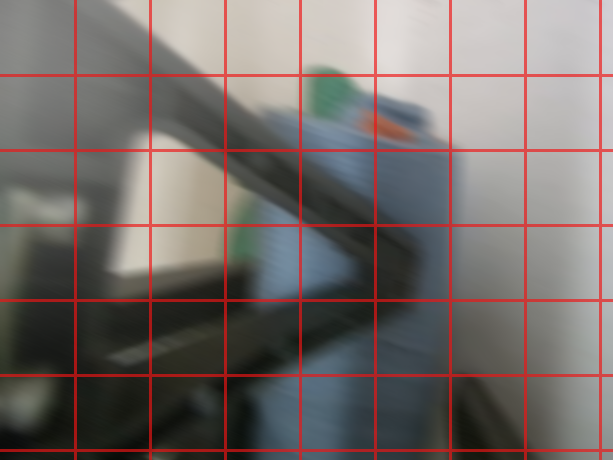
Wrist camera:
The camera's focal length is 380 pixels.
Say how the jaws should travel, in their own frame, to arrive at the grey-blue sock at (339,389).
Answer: 0.1 inches to the left; 0.6 inches up; 0.4 inches back
